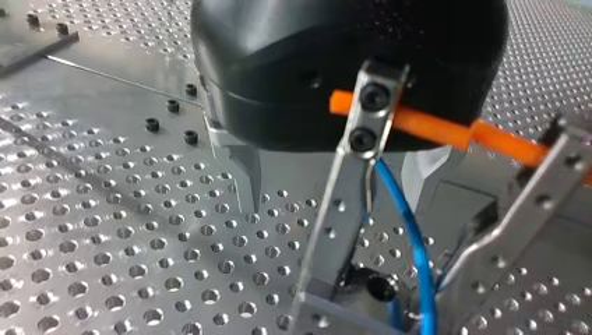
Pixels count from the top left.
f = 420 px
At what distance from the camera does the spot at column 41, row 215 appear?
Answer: Depth: 9.4 in.
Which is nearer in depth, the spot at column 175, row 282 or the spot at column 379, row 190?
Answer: Closer: the spot at column 175, row 282
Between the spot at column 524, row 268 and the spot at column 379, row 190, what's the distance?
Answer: I'd say 4.1 in.
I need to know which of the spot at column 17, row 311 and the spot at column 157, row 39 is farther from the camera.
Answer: I think the spot at column 157, row 39.
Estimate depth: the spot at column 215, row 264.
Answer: Roughly 9.1 in from the viewpoint.
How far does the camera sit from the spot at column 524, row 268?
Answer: Estimated at 10.6 in.
